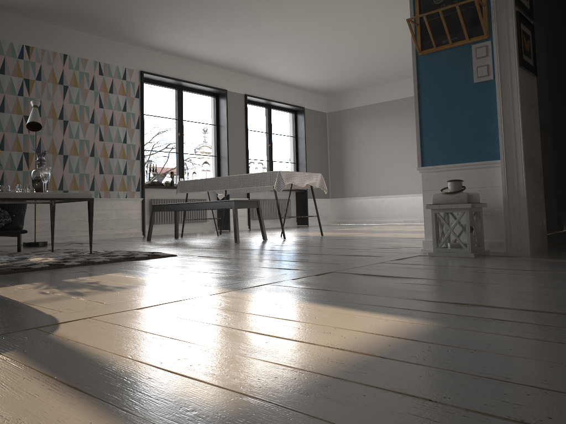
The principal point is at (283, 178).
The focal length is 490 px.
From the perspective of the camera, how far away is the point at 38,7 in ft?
20.4

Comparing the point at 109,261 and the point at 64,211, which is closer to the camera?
the point at 109,261

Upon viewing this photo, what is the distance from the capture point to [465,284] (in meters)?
1.91

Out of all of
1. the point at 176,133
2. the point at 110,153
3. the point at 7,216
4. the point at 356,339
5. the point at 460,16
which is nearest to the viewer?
the point at 356,339

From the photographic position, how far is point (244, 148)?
9.40 metres

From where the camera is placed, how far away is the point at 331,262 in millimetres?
2880

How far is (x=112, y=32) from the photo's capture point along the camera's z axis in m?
7.13

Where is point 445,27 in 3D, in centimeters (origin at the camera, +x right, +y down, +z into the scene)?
(110, -102, 330)

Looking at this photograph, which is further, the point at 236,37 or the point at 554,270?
the point at 236,37

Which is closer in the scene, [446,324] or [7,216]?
[446,324]

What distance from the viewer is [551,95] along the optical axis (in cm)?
555

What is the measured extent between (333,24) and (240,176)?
2.75m

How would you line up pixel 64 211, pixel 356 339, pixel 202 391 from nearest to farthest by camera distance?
pixel 202 391, pixel 356 339, pixel 64 211

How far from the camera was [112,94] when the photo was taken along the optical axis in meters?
7.38

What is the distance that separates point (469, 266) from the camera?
2469 mm

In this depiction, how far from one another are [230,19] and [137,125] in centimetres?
225

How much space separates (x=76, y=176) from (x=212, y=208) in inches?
102

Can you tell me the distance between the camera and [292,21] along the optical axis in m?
6.90

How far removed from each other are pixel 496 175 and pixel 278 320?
2.29 meters

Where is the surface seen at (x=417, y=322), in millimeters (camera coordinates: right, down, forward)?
(357, 383, 1302)

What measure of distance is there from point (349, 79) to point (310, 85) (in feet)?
2.80

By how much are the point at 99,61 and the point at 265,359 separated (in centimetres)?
713

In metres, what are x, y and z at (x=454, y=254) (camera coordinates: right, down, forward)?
(1.04, 0.46, 2.96)
